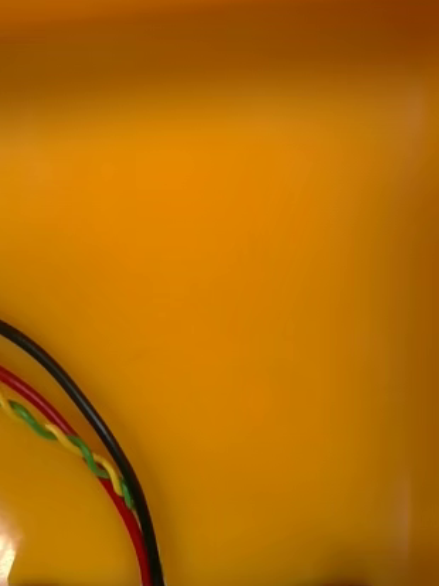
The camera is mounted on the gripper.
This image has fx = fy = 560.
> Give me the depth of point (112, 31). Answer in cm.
7.4 cm
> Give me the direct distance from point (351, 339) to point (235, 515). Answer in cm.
3.6 cm
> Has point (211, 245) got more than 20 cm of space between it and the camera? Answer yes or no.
no
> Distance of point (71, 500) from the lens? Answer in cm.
9.1 cm
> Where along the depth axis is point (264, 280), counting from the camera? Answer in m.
0.084 m
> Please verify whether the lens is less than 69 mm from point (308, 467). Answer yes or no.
no
